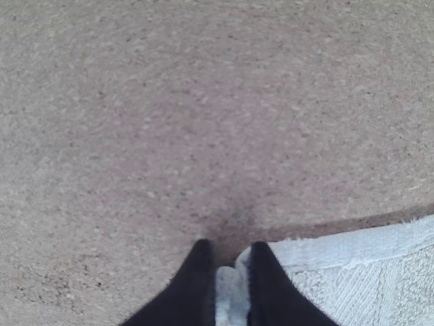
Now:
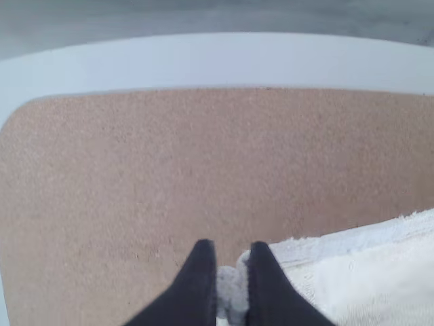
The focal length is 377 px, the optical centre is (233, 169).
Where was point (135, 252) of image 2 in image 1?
[16, 269]
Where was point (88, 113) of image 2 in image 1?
out of view
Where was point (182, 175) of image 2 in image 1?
[65, 89]
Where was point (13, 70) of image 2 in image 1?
out of view
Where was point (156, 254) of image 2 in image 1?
[50, 271]
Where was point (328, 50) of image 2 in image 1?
out of view
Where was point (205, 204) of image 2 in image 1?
[126, 153]
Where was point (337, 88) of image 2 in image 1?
out of view
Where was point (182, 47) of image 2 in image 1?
out of view
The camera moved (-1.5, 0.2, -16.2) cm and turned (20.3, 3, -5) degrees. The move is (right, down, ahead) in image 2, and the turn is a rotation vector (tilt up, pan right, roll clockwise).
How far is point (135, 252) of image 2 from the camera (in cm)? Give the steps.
In image 1: (16, 269)
Lens distortion: too large to triangulate
Depth: about 24.2 cm
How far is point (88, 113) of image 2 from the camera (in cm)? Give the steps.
In image 1: out of view, so can't triangulate
Depth: about 25.0 cm
